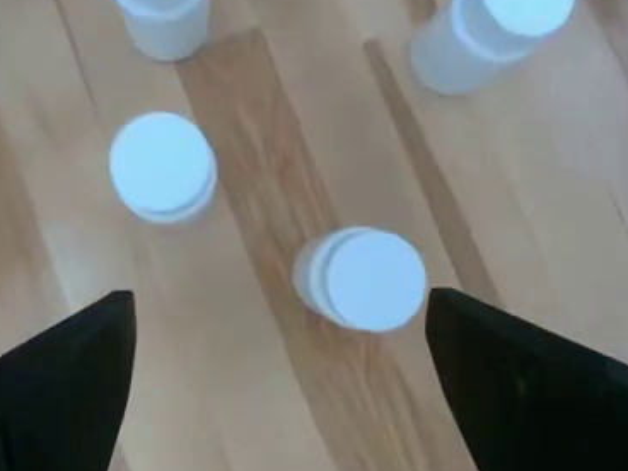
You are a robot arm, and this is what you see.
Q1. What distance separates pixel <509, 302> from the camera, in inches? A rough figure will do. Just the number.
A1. 11

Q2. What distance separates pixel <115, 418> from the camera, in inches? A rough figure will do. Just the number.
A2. 4

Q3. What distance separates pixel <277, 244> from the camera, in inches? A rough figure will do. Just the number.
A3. 10

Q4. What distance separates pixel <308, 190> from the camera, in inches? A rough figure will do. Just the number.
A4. 11

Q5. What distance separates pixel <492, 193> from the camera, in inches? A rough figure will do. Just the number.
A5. 11

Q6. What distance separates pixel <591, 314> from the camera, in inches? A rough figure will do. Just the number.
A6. 11

